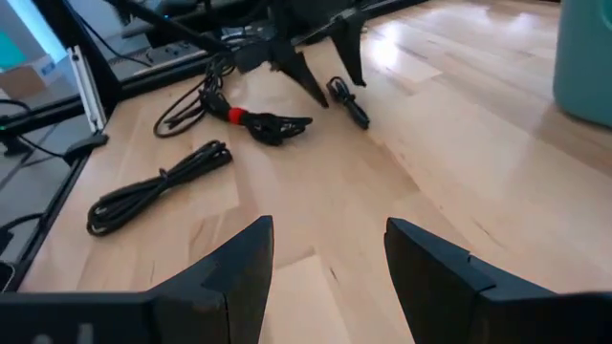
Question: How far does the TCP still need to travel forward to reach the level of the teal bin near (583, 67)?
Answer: Roughly 0.156 metres.

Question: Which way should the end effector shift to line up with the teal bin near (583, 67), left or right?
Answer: Right.

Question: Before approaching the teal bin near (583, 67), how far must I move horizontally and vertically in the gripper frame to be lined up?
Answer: Right 0.205 metres / up 0.049 metres.

